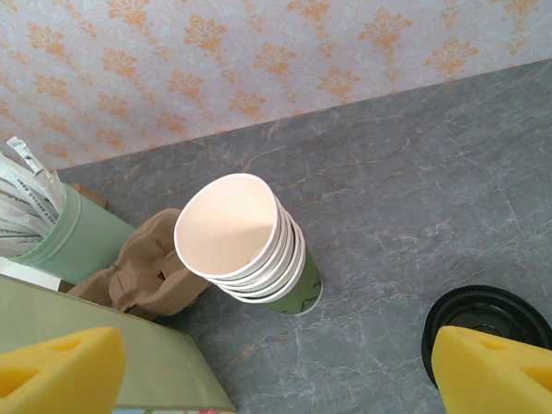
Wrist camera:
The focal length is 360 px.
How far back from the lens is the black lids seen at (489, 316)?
292 mm
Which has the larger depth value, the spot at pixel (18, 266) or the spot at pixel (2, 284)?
The spot at pixel (18, 266)
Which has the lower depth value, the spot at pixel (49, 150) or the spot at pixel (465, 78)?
The spot at pixel (465, 78)
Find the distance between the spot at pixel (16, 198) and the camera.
439 mm
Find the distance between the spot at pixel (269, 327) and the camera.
405 mm
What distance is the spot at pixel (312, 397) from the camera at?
353 mm
